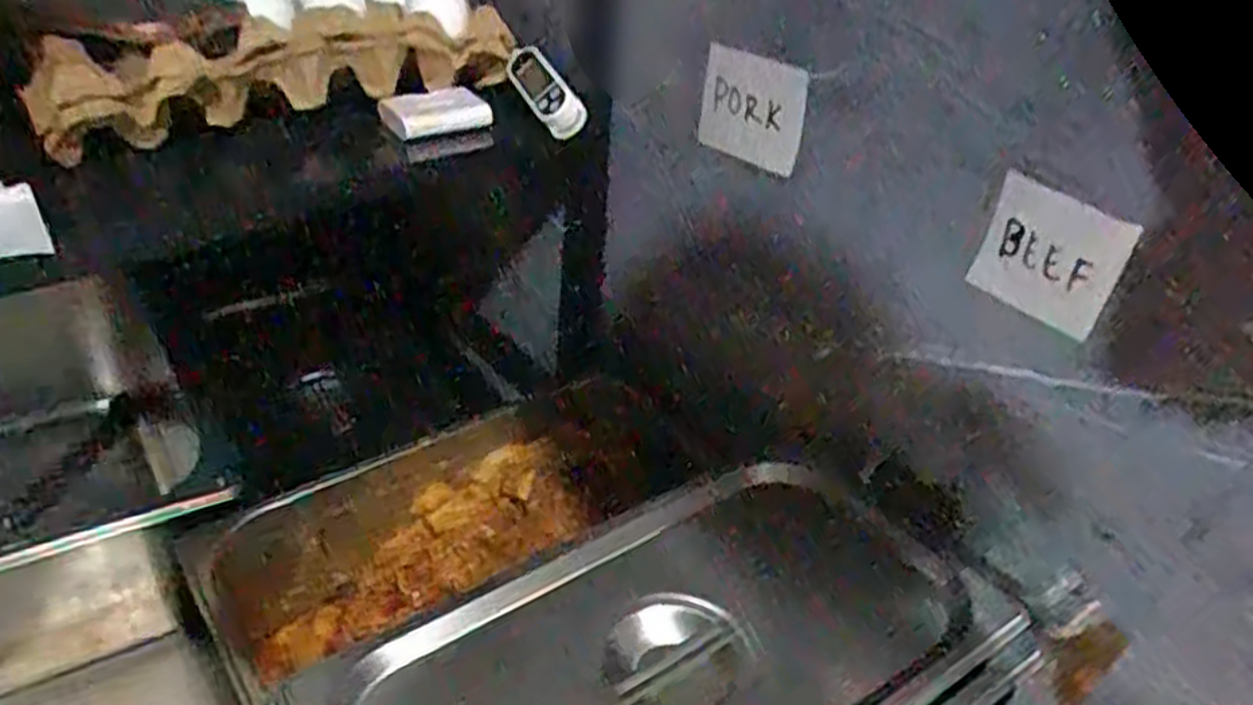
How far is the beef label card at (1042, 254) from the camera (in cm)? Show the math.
Opposite edges: (987, 228), (1116, 285)
Actual size ≈ 6.0 cm
Size in pixels = sqrt((1116 - 987)^2 + (285 - 228)^2) = 141 px
Focal length ≈ 920 px
Distance from the camera = focal length * actual size / size in pixels = 920 * 6.0 / 141 = 39.1 cm
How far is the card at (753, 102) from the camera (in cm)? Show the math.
Opposite edges: (702, 94), (804, 124)
Actual size ≈ 6.0 cm
Size in pixels = sqrt((804 - 702)^2 + (124 - 94)^2) = 106 px
Distance from the camera = focal length * actual size / size in pixels = 920 * 6.0 / 106 = 52.1 cm
